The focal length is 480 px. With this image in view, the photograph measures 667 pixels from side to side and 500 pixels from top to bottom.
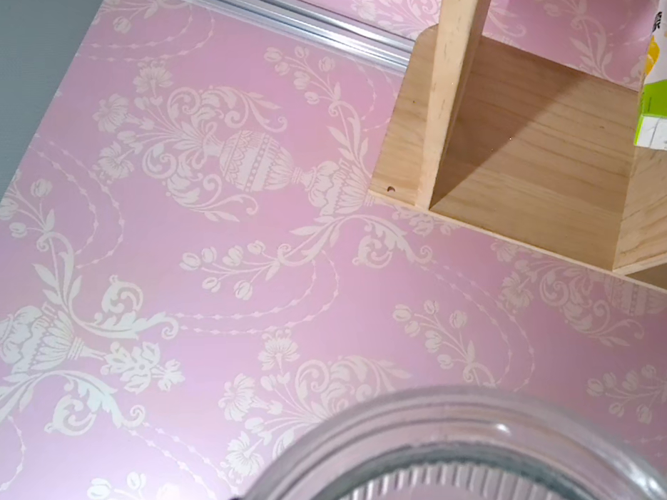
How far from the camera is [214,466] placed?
63.5 cm

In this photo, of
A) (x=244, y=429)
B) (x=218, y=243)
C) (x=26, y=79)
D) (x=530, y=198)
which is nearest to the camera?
(x=530, y=198)

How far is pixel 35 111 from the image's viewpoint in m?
0.756

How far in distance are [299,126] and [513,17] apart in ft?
1.051

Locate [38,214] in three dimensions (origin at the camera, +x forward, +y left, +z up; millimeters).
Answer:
(720, 355, 42)

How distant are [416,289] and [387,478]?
572 mm

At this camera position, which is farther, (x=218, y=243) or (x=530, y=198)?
(x=218, y=243)

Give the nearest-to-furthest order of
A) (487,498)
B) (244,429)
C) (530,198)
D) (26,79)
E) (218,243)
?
(487,498), (530,198), (244,429), (218,243), (26,79)

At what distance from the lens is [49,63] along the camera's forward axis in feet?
2.525

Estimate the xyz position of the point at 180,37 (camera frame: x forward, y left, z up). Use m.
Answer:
(0.752, 0.201, 0.279)

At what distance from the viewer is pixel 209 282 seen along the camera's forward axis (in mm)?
679

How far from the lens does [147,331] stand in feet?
2.217

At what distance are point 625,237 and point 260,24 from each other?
0.579m

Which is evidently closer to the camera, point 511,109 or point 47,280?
point 511,109

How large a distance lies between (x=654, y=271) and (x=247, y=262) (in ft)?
1.642

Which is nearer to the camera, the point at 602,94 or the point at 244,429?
the point at 602,94

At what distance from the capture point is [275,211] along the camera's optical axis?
2.260ft

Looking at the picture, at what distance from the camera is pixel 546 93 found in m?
0.491

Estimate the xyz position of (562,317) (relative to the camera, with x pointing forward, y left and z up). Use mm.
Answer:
(611, -317, -87)

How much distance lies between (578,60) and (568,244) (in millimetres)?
265

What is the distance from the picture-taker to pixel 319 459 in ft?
0.285

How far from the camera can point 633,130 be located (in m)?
0.471

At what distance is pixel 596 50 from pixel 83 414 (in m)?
0.751
